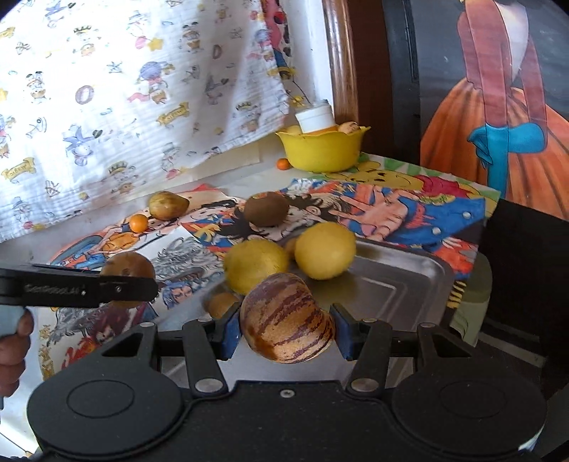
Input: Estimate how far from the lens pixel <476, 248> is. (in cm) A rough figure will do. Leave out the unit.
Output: 25
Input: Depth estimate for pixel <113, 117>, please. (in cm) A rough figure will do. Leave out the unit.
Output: 34
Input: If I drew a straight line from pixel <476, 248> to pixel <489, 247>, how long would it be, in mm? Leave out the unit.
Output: 638
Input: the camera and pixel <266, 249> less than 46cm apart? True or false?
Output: True
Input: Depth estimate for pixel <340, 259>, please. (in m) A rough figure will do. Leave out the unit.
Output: 0.24
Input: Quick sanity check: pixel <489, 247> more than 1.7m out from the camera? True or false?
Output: False
